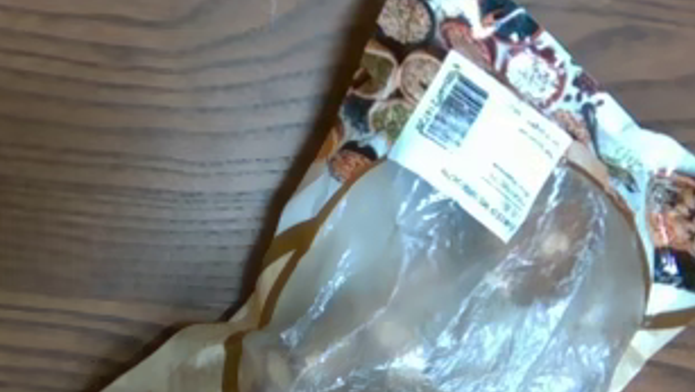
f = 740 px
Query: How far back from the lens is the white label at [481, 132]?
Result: 21.7 cm.
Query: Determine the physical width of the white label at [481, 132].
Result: 4.4 cm.
